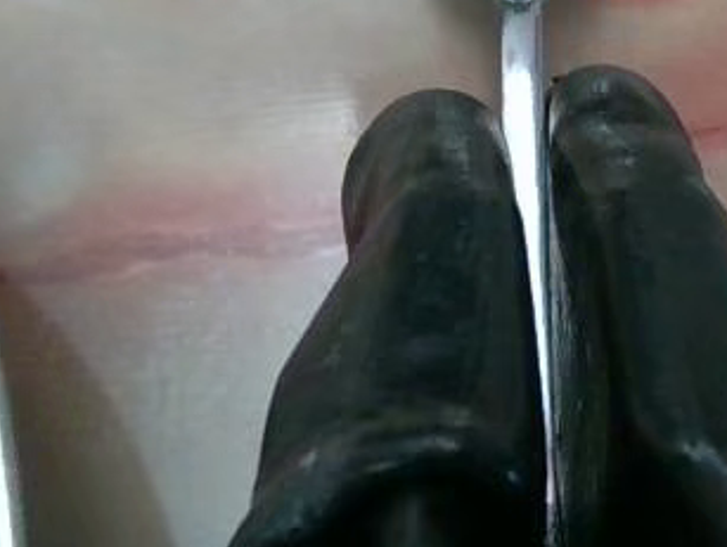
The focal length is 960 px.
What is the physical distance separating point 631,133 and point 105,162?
58 millimetres

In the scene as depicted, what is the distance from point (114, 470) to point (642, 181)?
2.17 inches

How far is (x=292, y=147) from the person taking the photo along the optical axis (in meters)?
0.109

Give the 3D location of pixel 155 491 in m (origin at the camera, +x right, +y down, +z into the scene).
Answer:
(-0.019, 0.020, 0.091)

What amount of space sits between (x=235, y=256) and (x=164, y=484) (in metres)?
0.025

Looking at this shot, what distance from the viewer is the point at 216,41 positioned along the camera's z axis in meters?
0.117

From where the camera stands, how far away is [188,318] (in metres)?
0.099

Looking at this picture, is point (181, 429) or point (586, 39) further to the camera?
point (586, 39)

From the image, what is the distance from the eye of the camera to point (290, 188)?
0.348ft

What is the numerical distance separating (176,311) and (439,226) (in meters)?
0.038

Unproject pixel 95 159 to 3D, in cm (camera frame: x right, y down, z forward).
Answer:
(-3.0, -1.3, 11.0)

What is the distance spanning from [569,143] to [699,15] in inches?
1.58

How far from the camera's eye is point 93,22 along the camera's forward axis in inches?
4.73

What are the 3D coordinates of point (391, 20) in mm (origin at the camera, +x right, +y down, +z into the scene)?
(3, -31, 118)

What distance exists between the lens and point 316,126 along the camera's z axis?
110 millimetres

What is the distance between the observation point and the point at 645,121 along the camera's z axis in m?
0.093

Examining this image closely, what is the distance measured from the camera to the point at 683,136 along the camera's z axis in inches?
3.79

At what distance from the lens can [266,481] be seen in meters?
0.063

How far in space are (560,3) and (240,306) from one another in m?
0.059
